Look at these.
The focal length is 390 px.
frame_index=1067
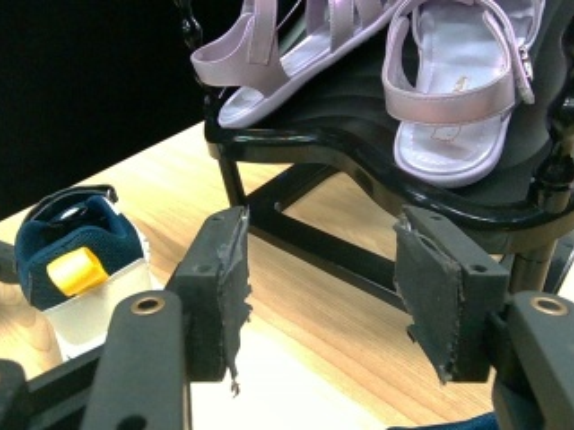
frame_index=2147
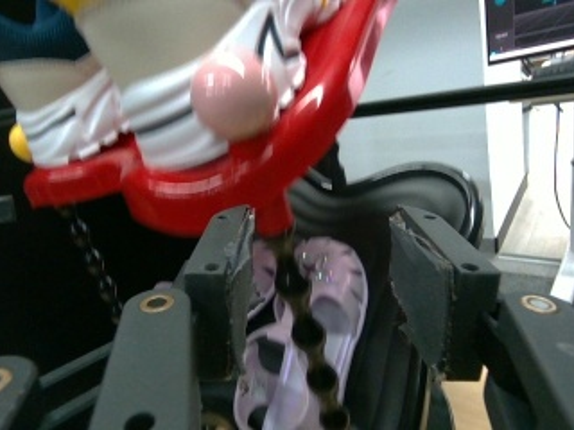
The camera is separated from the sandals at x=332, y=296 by 11 inches.
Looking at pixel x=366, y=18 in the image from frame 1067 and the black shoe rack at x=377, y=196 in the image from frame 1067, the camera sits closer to the black shoe rack at x=377, y=196 in the image from frame 1067.
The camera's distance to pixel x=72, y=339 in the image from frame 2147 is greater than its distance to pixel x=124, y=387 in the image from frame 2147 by 44 inches.
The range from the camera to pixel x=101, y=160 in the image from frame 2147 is 10 inches.
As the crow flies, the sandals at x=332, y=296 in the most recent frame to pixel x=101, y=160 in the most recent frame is 7 inches.
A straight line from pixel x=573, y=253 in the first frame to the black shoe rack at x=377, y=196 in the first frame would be 6 inches long.
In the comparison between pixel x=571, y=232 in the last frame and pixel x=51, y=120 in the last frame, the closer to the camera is pixel x=51, y=120 in the last frame.
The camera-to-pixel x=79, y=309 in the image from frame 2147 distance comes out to 47 inches.
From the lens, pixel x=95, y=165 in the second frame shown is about 10 inches away.
